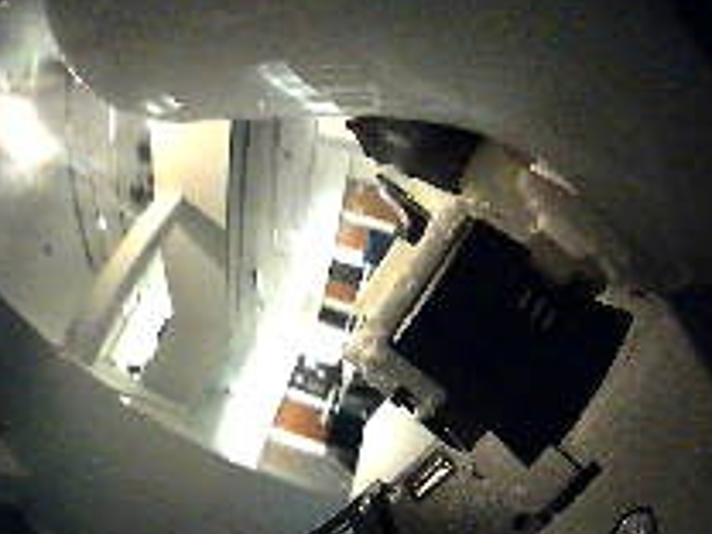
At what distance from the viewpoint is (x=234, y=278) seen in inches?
153.05

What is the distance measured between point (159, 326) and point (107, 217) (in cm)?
218.6

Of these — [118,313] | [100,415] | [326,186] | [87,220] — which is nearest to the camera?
[100,415]

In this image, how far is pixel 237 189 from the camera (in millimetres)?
3449

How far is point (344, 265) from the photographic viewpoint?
241.22 inches

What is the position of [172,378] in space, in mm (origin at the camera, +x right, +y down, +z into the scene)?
(-3151, 1887, 3493)

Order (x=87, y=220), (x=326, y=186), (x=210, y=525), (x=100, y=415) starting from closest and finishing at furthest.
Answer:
(x=210, y=525)
(x=100, y=415)
(x=87, y=220)
(x=326, y=186)

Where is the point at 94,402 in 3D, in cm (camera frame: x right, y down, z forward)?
(-258.1, 128.5, 149.9)

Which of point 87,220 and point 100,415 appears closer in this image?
point 100,415

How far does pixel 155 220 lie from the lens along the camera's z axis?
2.93 metres

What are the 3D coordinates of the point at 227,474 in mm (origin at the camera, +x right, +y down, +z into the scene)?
(-1024, 1732, 1552)

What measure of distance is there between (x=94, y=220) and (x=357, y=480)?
5027 millimetres

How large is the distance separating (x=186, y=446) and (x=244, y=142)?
378.6 cm

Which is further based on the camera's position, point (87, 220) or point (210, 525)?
point (87, 220)

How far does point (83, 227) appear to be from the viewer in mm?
2729

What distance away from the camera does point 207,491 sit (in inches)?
55.25

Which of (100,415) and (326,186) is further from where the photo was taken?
(326,186)

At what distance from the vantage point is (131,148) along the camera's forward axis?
309.0cm

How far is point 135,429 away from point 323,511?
189.6 cm

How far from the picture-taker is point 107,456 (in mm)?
1244

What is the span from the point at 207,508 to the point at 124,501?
0.84 m

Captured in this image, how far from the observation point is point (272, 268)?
5365 mm

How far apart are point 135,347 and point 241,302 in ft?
7.30
